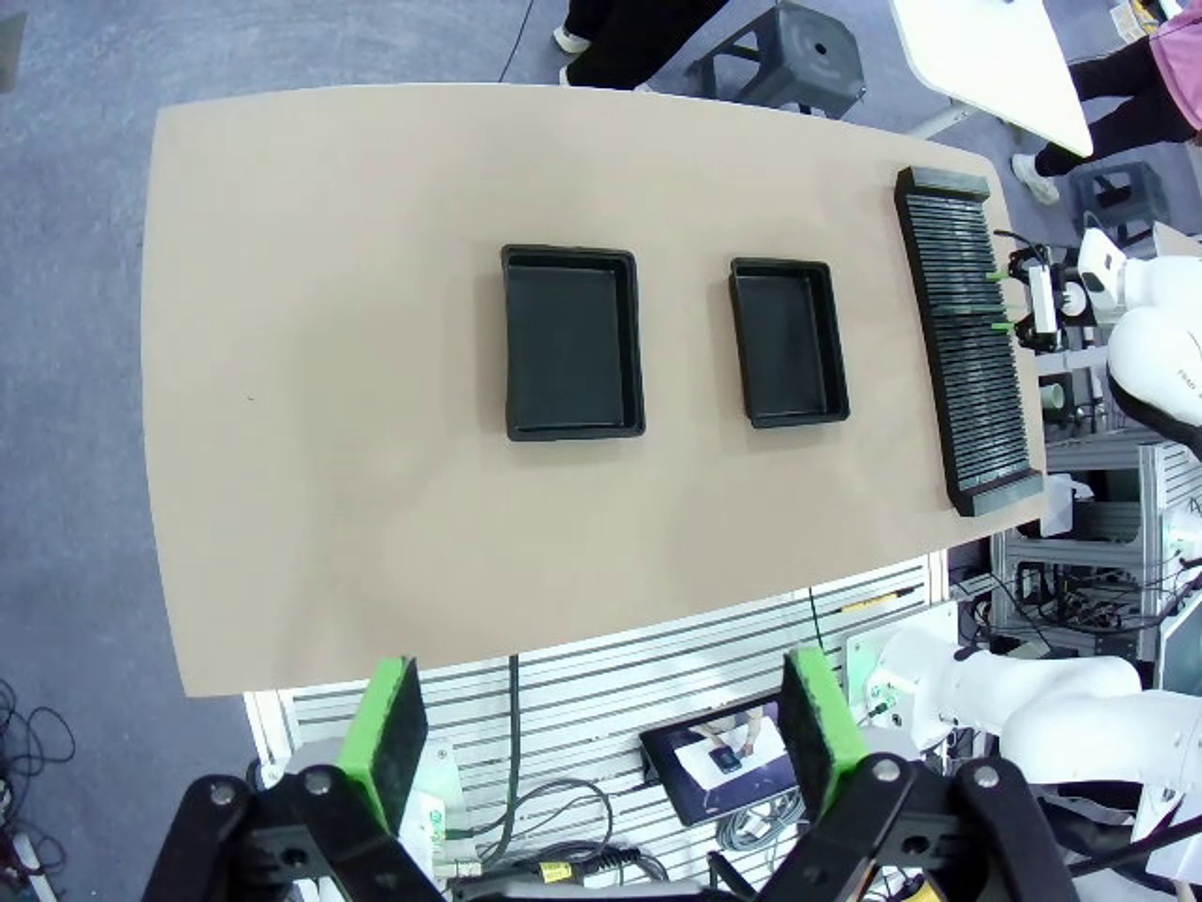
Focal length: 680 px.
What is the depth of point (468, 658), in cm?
63.1
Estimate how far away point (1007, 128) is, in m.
2.291
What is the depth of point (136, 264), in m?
1.228
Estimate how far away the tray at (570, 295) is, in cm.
68.0
